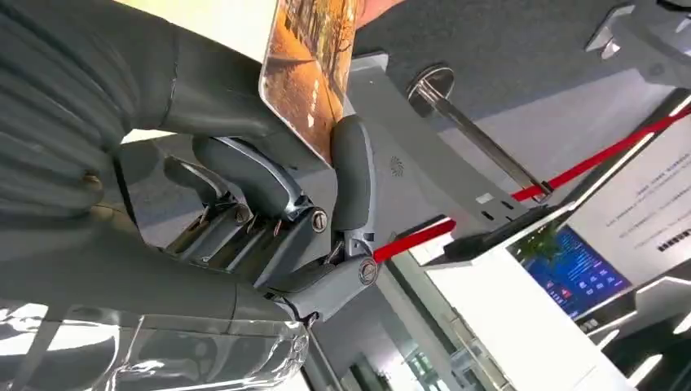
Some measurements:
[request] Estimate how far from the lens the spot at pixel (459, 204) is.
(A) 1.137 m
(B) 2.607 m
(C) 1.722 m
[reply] A
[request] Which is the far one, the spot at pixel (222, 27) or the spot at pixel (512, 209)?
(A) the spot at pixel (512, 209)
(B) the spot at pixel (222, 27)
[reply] A
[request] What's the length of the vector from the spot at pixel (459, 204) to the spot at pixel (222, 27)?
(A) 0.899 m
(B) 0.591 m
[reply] A
